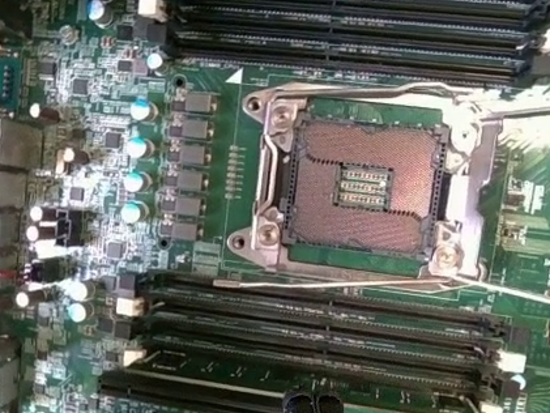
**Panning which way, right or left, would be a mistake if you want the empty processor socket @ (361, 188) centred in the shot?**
Left.

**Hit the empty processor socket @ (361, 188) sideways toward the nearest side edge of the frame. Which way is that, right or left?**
Right.

